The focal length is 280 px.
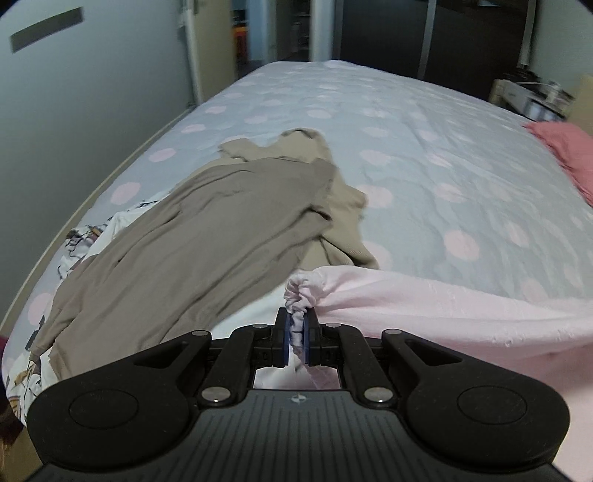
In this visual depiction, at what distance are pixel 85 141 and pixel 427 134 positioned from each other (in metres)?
1.483

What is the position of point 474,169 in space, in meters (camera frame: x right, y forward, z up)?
(0.451, 0.582, 0.203)

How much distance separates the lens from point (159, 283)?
0.842 ft

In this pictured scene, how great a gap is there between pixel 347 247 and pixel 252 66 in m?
3.391

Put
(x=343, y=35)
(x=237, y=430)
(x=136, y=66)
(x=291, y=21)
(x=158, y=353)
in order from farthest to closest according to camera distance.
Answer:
(x=291, y=21), (x=343, y=35), (x=136, y=66), (x=158, y=353), (x=237, y=430)

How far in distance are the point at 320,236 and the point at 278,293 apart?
9.1 centimetres

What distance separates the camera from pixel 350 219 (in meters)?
0.385

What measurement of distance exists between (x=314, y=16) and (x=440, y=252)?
2.235 metres

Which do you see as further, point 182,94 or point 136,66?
point 182,94

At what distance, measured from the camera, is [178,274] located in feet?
0.872

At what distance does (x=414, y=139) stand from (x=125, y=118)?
146.8 cm

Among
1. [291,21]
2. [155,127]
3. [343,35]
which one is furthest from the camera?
[291,21]

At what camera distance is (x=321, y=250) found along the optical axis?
31.7 centimetres

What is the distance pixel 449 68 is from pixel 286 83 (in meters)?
1.719

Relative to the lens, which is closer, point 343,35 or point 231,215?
point 231,215

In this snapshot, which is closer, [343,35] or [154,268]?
[154,268]

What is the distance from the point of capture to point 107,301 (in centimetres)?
24.1

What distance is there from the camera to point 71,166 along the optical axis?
96.7 centimetres

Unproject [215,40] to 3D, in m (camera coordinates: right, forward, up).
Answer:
(-0.633, 1.614, 1.600)

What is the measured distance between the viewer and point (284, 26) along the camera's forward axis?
2779 millimetres

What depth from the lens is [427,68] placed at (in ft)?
5.771

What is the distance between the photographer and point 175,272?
0.877ft

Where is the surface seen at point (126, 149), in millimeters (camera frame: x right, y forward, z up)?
(-990, 1301, 573)
